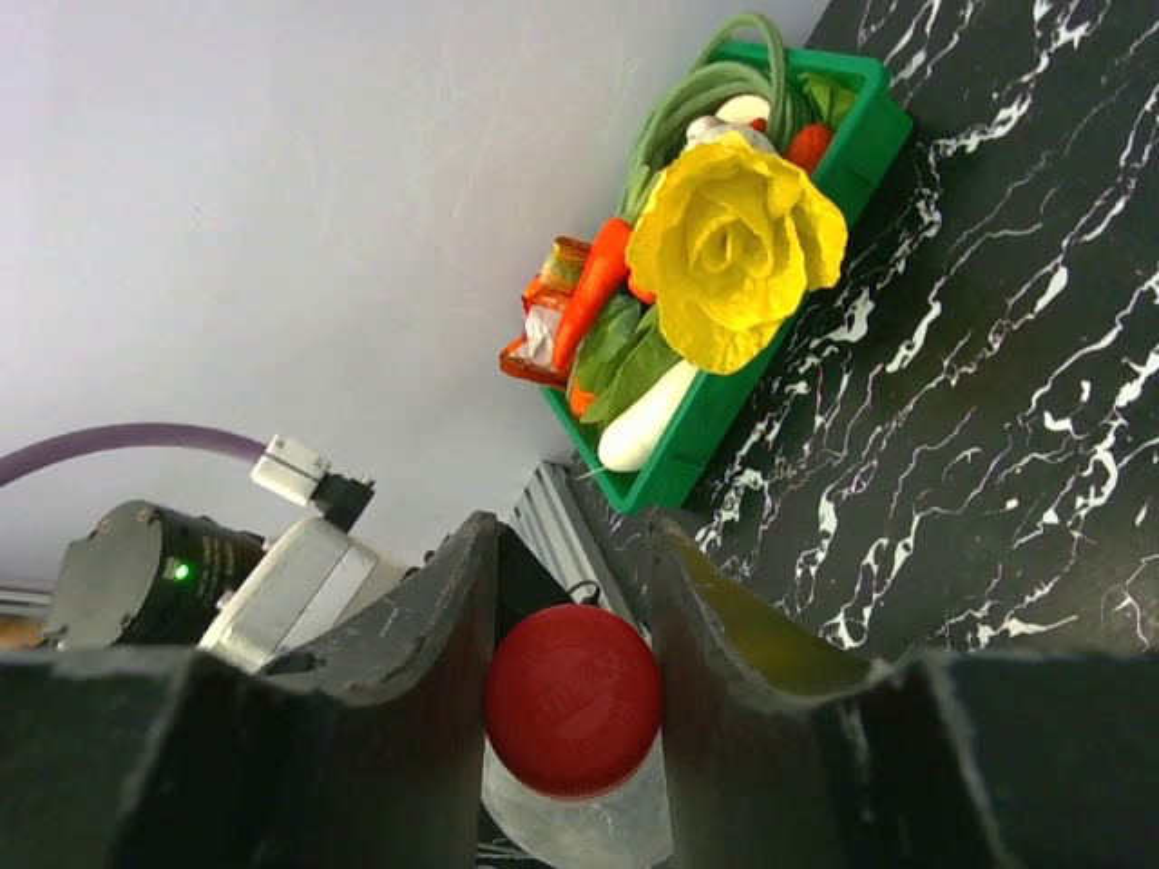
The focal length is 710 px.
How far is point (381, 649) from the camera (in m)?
0.080
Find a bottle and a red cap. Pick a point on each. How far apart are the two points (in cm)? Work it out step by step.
Bottle: pixel (573, 761), depth ≈ 11.1 cm
Red cap: pixel (573, 679), depth ≈ 11.6 cm
Difference in the image plane ≈ 1.1 cm
Depth difference = 11.6 - 11.1 = 0.5 cm
Total distance = √(difference in the image plane² + depth difference²) = √(1.1² + 0.5²) = 1.2 cm
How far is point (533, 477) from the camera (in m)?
0.864
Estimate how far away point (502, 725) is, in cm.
11.4
